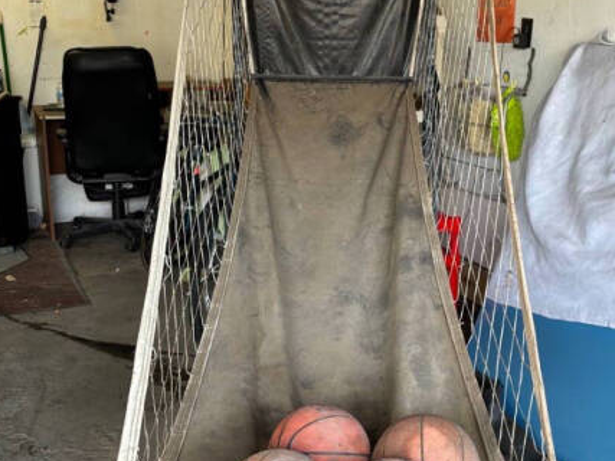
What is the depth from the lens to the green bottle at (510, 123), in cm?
298.4
